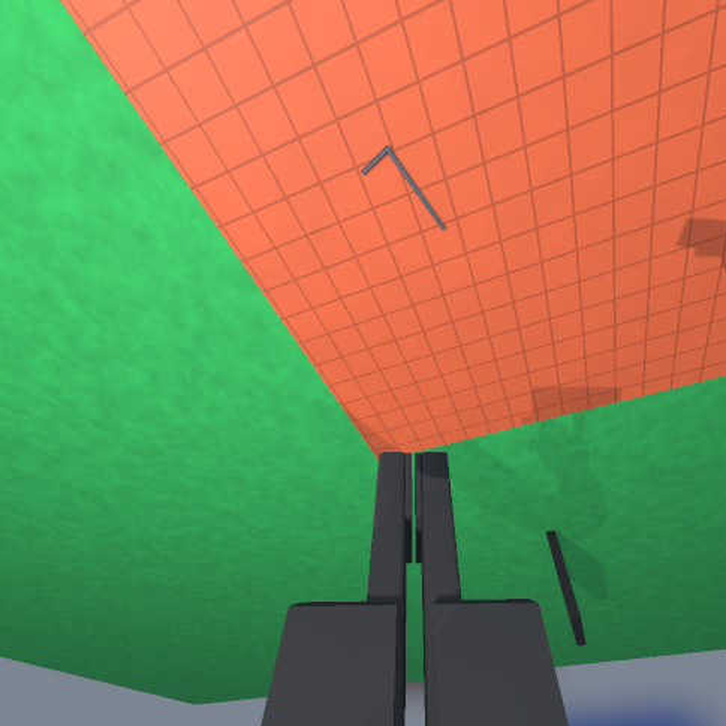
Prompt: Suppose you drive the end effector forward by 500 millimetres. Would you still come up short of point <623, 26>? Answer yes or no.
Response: no

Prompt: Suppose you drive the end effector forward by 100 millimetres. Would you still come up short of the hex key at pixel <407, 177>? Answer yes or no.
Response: yes

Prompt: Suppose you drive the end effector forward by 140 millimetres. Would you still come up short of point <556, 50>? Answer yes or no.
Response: yes

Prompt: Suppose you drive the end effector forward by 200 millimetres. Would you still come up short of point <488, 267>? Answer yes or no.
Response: yes

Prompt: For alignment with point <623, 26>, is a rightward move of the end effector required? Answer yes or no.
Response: yes

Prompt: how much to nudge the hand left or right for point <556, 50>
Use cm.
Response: right by 9.6

